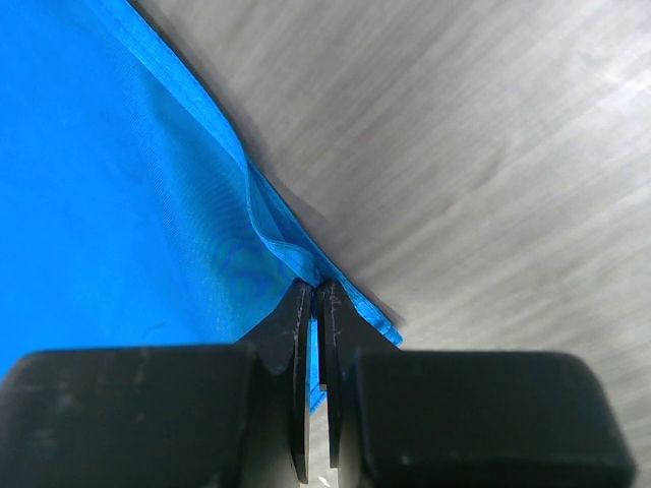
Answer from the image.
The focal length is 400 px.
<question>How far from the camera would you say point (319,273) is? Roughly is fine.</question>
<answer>15 cm.</answer>
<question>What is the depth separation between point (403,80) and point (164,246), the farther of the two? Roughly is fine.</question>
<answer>6 cm.</answer>
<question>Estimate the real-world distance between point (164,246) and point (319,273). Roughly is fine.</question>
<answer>7 cm.</answer>
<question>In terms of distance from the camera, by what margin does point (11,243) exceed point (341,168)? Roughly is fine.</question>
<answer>7 cm.</answer>
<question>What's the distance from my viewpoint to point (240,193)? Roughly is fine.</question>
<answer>14 cm.</answer>
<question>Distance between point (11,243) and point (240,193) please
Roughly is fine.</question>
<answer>14 cm.</answer>
